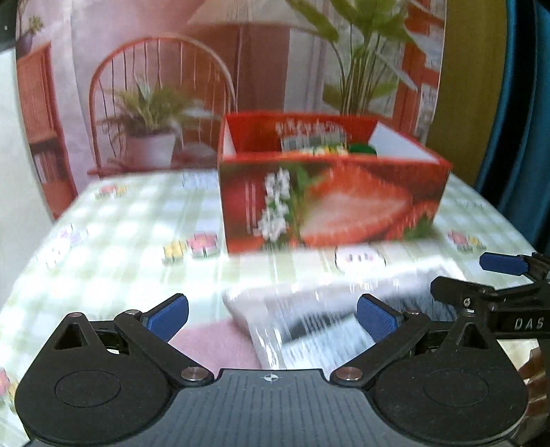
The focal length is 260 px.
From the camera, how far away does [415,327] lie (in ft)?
0.26

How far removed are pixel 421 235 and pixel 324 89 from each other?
0.39 metres

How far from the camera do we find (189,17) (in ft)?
1.31

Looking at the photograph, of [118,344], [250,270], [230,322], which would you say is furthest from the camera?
[250,270]

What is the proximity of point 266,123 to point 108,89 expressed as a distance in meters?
0.42

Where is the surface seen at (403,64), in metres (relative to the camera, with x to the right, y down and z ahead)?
(0.302, -0.377, 0.478)

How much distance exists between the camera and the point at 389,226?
12.73 inches

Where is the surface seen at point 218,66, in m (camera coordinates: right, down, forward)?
(-0.118, -0.333, 0.473)

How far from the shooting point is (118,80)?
46.5 centimetres

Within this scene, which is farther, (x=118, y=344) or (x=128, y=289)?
(x=128, y=289)

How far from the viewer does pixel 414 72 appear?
0.48m

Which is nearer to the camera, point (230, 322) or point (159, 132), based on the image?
point (230, 322)

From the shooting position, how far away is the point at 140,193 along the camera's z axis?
1.424 ft

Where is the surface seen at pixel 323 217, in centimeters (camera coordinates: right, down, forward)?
(5.6, -0.7, 30.0)

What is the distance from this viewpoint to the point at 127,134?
543mm

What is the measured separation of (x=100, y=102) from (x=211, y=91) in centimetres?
29.6

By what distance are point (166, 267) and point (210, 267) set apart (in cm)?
5.5

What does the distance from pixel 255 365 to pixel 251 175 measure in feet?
0.58

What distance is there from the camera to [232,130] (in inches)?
16.98

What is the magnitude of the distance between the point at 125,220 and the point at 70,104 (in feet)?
1.50

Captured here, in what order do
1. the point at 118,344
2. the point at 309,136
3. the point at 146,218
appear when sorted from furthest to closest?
the point at 309,136
the point at 146,218
the point at 118,344

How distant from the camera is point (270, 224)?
0.971 feet

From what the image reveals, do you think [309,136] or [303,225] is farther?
[309,136]
